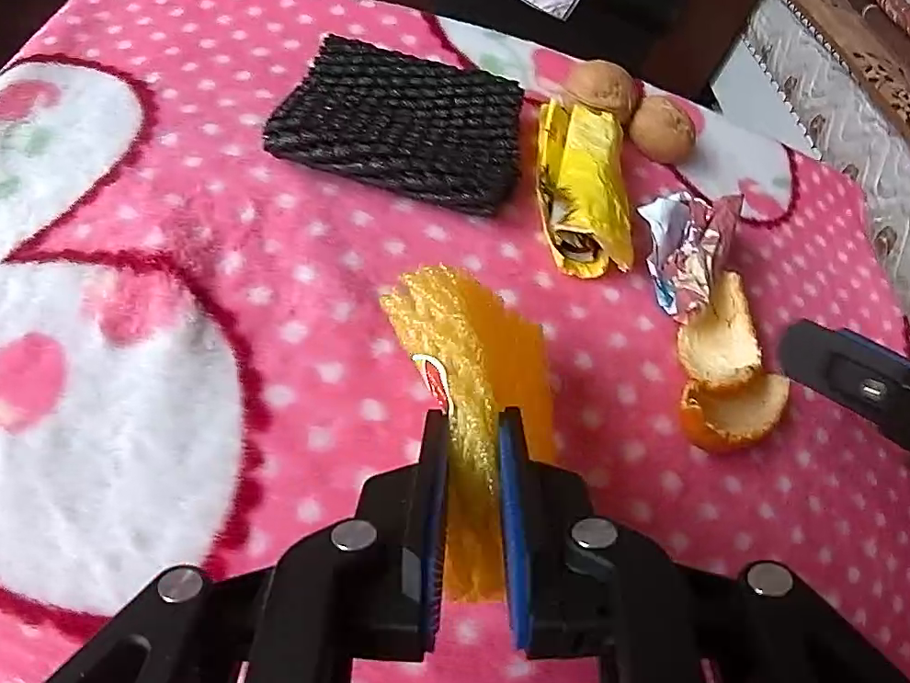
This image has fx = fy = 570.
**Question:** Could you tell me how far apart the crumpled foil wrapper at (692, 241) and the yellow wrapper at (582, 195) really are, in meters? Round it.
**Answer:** 0.05 m

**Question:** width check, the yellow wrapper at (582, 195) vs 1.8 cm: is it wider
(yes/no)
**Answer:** Yes

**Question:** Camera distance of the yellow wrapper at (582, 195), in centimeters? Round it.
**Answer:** 21 cm

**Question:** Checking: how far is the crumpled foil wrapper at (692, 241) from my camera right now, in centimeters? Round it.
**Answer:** 21 cm

